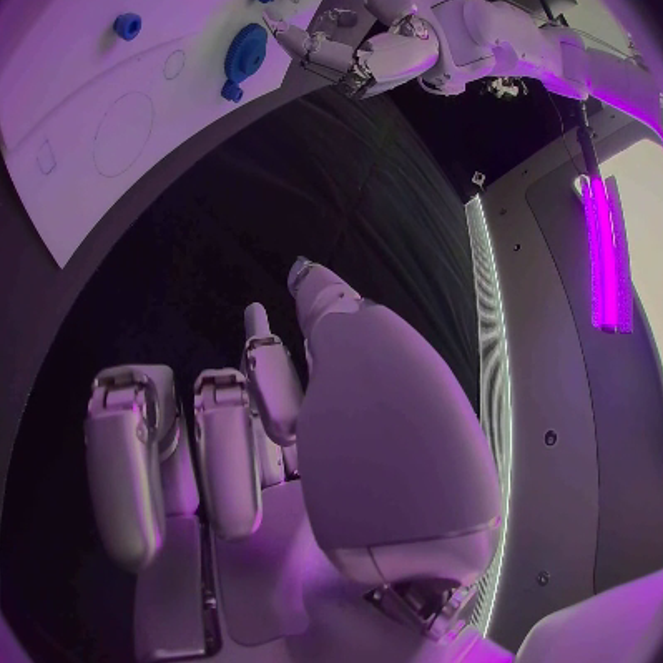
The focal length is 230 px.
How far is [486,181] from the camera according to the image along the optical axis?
2194mm

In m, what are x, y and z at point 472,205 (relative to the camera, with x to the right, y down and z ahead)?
(1.816, -1.316, 2.401)

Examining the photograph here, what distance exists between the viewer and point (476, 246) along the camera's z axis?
216.7cm

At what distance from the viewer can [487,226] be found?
82.31 inches

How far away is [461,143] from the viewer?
1.98 meters

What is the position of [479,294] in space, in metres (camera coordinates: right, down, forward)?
(1.457, -0.302, 1.930)

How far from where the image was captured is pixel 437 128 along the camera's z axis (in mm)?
1950

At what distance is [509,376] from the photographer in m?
1.42

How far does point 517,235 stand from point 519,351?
3.243ft

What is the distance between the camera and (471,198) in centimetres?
244.3

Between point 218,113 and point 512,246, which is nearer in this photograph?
point 218,113

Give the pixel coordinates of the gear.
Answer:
(246, 54)

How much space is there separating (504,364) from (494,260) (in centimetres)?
92.7

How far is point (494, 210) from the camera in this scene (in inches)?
80.76

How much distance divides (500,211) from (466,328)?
4.469ft

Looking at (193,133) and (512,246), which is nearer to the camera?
(193,133)

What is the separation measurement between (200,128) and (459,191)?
10.289 feet
